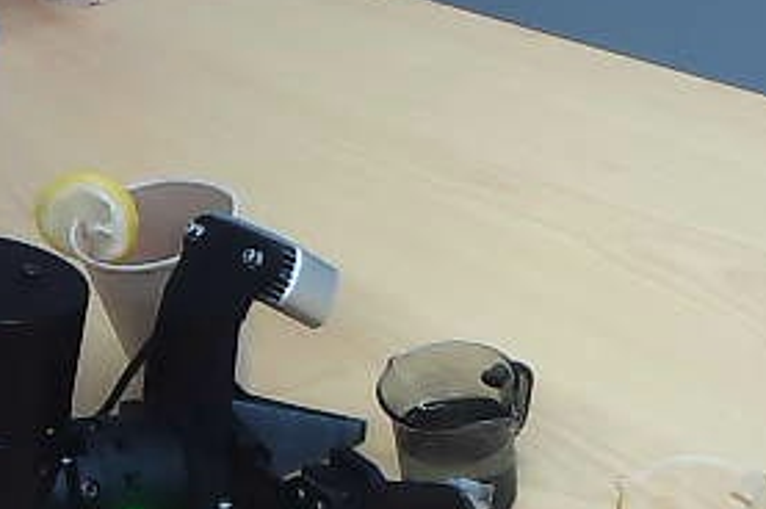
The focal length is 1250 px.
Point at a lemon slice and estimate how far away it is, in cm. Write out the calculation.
Pixel: (89, 217)
Endpoints: (37, 217), (136, 217)
Apparent size = 136 - 37 = 99 px
Physical size ≈ 4.4 cm
Distance from the camera = focal length × physical size / apparent size = 1250 × 4.4 / 99 = 55.6 cm
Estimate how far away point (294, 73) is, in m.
0.900
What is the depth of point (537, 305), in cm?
66.2
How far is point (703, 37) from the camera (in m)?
1.528
